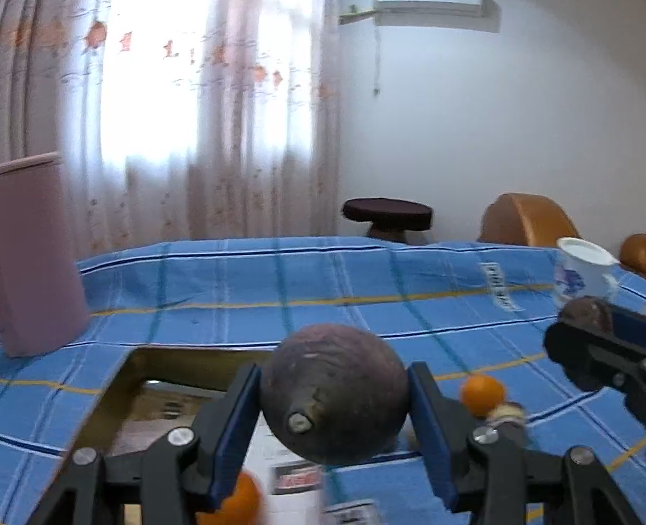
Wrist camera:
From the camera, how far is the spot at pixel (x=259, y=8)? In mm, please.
1358

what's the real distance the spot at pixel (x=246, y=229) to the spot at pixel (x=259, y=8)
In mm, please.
1179

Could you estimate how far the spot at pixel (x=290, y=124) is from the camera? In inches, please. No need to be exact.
80

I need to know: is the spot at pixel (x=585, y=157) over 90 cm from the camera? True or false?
true

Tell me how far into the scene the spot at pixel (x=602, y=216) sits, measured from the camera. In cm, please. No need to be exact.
200

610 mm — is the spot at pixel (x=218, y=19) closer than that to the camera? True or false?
false

